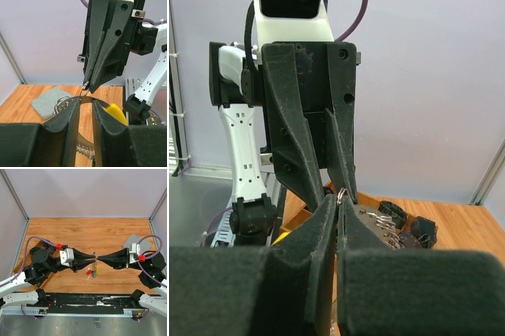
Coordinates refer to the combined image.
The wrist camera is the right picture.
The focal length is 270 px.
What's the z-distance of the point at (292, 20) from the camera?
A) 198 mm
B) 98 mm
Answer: A) 198 mm
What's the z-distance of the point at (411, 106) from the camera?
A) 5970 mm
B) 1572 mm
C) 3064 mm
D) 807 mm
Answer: D) 807 mm
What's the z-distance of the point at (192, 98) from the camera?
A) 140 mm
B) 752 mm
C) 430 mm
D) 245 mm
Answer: B) 752 mm
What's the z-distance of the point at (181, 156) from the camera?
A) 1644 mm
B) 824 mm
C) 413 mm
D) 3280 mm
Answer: B) 824 mm
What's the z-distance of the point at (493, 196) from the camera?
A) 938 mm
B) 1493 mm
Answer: A) 938 mm
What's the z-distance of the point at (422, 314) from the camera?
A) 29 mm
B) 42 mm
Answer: A) 29 mm
